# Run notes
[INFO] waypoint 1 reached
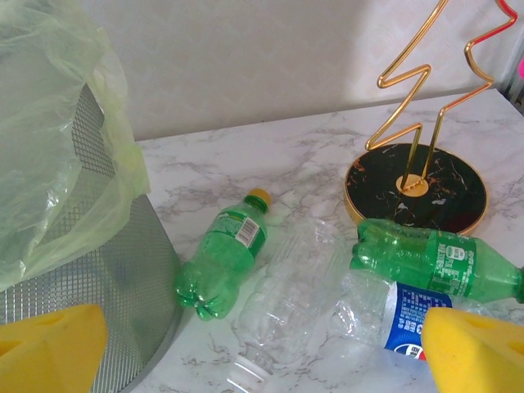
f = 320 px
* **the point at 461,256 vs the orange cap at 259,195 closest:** The point at 461,256.
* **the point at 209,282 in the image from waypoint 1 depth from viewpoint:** 29.2 centimeters.
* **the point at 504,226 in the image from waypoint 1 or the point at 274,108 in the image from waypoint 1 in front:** The point at 504,226 in the image from waypoint 1.
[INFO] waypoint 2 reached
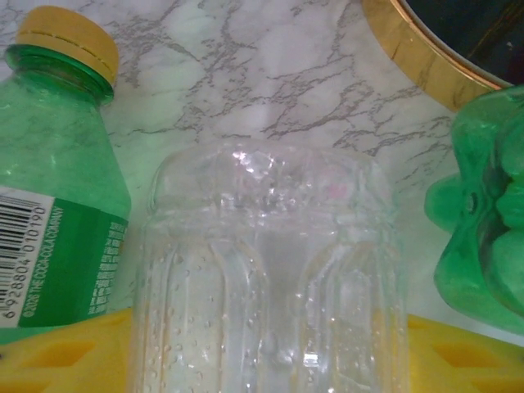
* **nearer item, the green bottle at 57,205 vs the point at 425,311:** The green bottle at 57,205.
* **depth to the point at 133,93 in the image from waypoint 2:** 13.2 centimeters.
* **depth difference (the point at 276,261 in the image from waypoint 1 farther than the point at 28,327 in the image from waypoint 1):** 27.4 centimeters.
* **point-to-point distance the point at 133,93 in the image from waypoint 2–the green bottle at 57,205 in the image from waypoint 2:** 6.8 centimeters.
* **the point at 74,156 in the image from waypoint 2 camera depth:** 8.8 centimeters.
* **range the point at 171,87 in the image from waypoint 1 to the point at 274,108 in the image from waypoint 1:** 16.7 centimeters.
